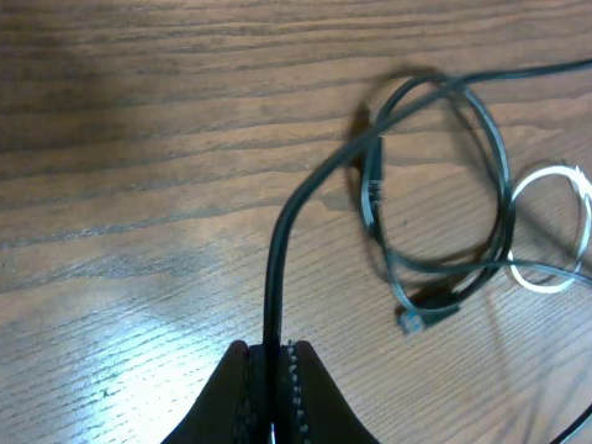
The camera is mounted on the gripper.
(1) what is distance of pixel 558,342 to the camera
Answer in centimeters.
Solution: 31.1 centimetres.
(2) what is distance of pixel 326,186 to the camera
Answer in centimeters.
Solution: 19.7 centimetres.
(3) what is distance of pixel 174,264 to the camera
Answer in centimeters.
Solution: 16.2 centimetres.
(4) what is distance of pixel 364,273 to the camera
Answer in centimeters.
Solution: 21.2 centimetres.
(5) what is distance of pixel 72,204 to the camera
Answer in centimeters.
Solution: 14.2 centimetres.
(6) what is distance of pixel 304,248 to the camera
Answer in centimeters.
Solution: 19.3 centimetres.
